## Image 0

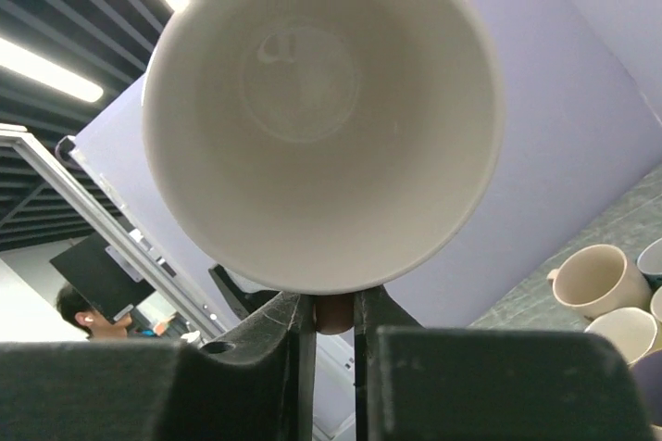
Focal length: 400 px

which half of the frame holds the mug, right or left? Right
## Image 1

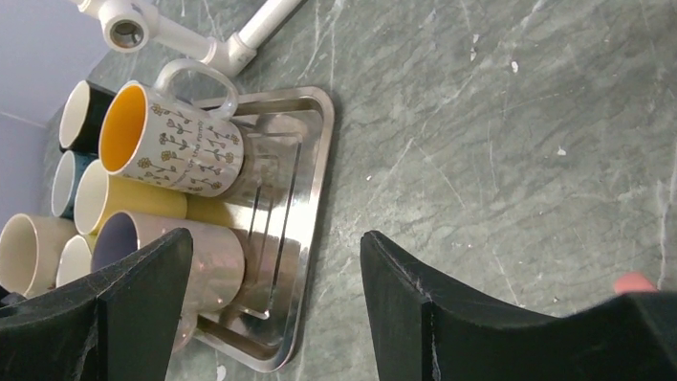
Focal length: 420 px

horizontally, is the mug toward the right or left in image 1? Left
